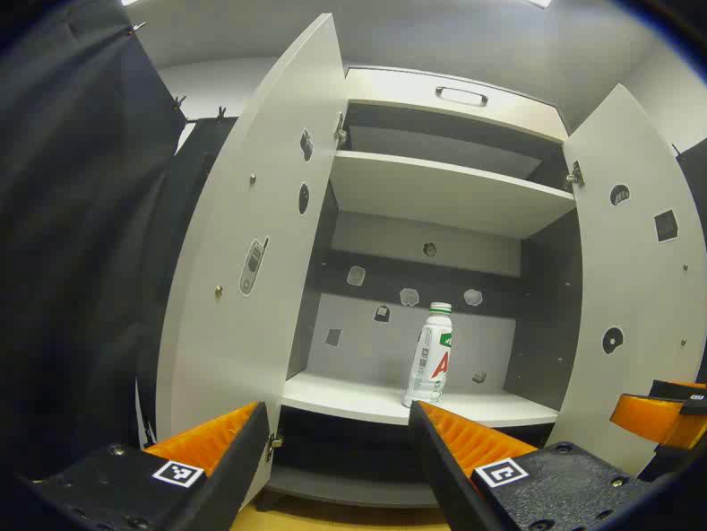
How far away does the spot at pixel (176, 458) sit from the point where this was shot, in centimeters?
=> 7.1 centimeters
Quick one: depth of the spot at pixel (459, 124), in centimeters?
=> 48.9 centimeters
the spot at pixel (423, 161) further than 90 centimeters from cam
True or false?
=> false
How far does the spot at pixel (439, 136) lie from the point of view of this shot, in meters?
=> 0.547 meters
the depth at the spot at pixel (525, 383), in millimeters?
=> 487 millimeters
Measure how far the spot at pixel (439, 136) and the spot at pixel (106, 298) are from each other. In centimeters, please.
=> 96.0 centimeters
